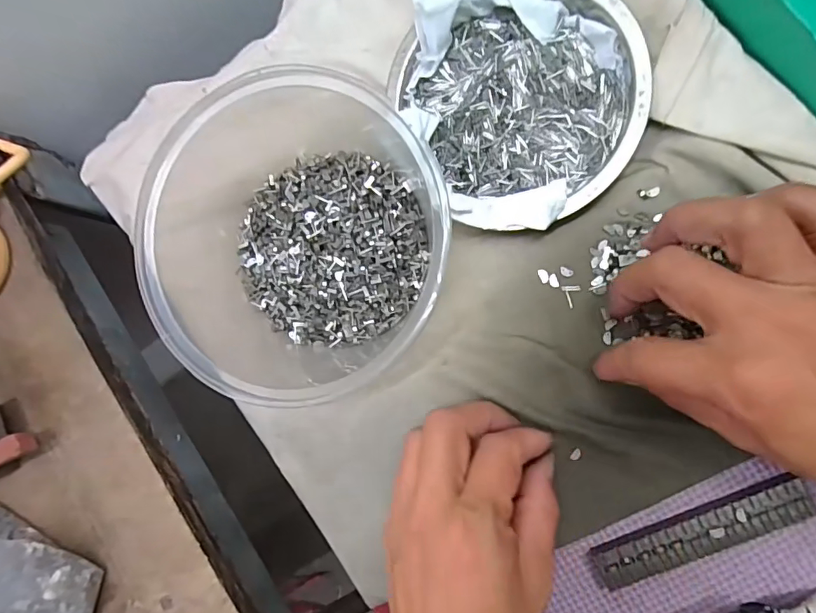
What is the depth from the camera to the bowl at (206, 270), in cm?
24.1
